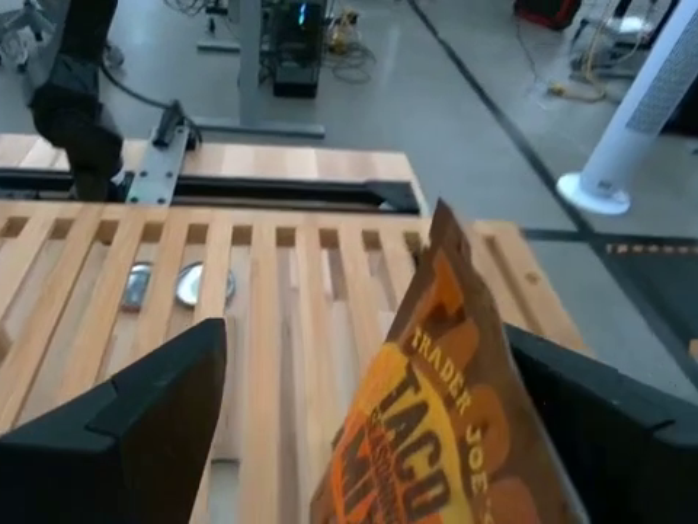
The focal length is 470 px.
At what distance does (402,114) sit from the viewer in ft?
8.222

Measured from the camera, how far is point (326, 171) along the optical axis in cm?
66.0

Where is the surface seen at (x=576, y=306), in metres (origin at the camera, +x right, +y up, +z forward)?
(0.747, -0.146, 1.635)

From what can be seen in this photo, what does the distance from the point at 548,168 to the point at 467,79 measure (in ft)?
3.240

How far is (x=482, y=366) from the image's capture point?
8.0cm

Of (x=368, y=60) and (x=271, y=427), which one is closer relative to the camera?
(x=271, y=427)

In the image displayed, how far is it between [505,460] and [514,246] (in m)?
0.265

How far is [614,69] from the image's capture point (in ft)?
11.158

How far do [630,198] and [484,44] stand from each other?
1878 mm

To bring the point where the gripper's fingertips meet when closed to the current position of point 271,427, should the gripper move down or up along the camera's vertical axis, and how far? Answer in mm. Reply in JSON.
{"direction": "down", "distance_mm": 51}

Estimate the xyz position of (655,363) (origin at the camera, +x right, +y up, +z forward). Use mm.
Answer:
(916, -304, 1508)

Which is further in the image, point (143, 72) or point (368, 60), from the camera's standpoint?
point (368, 60)

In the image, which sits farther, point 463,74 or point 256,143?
point 463,74

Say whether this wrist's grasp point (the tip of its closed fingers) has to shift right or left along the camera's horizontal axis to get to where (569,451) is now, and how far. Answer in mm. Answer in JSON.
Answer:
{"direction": "right", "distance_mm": 33}

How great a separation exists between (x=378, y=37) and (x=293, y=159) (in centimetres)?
305.0

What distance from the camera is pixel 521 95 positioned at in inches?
115.21

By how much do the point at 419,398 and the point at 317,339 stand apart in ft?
0.475

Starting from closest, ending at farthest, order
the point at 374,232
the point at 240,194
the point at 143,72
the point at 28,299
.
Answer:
the point at 28,299 → the point at 374,232 → the point at 240,194 → the point at 143,72

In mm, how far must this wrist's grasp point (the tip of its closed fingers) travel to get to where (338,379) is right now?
118

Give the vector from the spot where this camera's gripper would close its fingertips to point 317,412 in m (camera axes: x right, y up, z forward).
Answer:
(-0.013, -0.048, 0.095)

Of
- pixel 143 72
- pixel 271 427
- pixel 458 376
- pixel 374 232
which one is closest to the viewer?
pixel 458 376

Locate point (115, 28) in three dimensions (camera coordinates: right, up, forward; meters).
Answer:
(-1.439, 1.442, 2.750)

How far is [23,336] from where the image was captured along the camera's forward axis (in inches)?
8.04

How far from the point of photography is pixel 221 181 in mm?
577

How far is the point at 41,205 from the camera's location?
0.272 metres

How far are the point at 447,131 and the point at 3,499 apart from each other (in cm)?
255.4

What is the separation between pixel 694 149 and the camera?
2.692 meters
